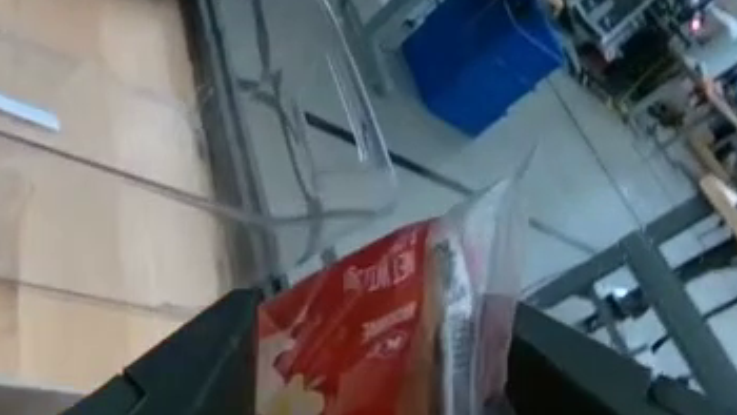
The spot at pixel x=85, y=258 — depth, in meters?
0.307 m
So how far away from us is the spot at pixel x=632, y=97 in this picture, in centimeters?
383.4 cm
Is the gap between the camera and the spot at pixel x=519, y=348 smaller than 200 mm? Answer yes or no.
Yes
